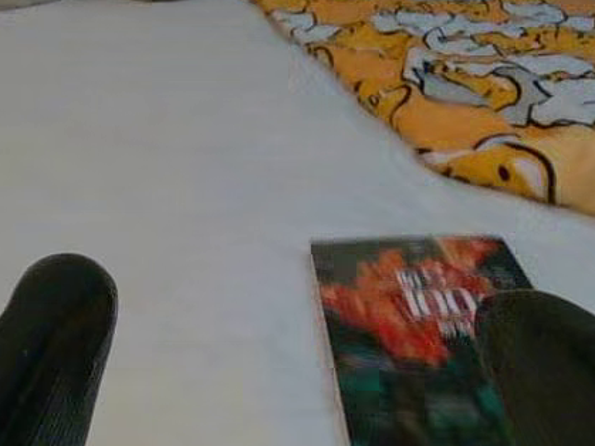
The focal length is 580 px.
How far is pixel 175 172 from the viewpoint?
0.490m

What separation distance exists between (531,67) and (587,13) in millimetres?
369

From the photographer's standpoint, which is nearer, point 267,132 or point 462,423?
point 462,423

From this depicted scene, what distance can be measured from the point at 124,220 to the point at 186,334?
13.1 centimetres

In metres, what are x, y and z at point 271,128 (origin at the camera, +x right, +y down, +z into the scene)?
(-0.026, -0.093, 0.586)

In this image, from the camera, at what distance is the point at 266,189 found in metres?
0.477

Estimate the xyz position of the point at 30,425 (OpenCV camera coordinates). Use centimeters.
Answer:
(-3.0, 2.3, 6.1)

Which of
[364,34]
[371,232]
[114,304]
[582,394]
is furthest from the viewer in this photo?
[364,34]

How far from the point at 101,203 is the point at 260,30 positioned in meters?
0.525

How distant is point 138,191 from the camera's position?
0.459 meters

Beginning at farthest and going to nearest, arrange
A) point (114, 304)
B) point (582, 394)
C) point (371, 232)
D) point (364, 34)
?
point (364, 34)
point (371, 232)
point (114, 304)
point (582, 394)

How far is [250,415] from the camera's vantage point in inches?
11.20

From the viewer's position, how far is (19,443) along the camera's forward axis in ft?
0.190

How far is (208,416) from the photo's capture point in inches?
11.04

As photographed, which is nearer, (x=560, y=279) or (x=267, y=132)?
(x=560, y=279)

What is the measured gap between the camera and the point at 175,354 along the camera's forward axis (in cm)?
31.3

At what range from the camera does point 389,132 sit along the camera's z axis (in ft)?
1.956

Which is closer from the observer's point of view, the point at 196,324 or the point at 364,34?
the point at 196,324

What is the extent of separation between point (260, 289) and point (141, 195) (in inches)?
5.77

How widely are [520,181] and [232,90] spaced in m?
0.331

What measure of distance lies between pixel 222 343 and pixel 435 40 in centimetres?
66.5

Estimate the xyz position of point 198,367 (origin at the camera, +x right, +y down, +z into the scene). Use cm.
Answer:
(-5.4, 7.9, 30.8)

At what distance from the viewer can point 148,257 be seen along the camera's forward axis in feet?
1.262
